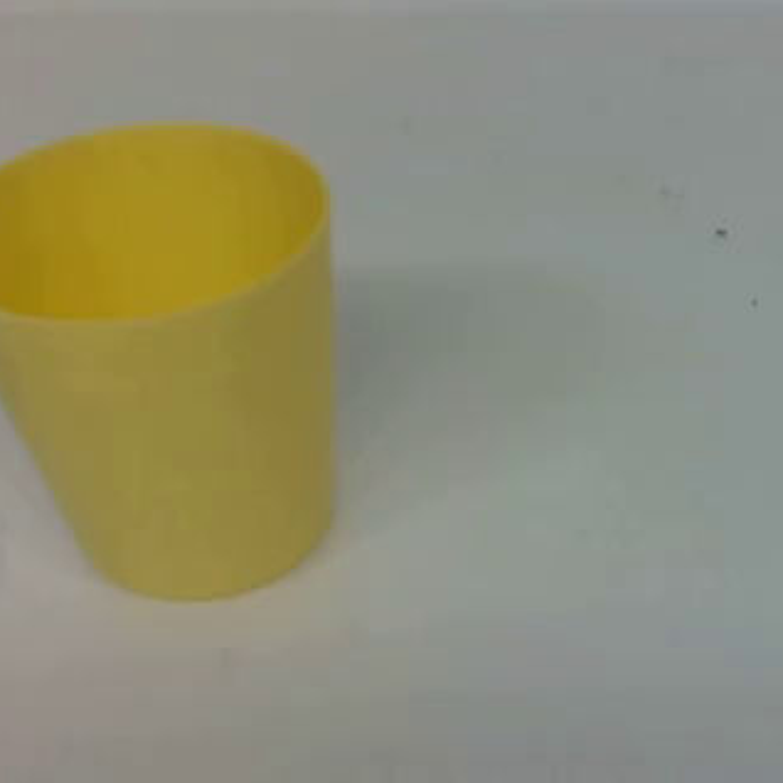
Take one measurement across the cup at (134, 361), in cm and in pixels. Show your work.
Actual span ≈ 10.2 cm
Opposite edges: (134, 126), (134, 592)
Apparent span = 592 - 126 = 466 px
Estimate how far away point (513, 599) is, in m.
0.312
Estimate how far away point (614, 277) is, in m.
0.401
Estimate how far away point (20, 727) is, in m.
0.294
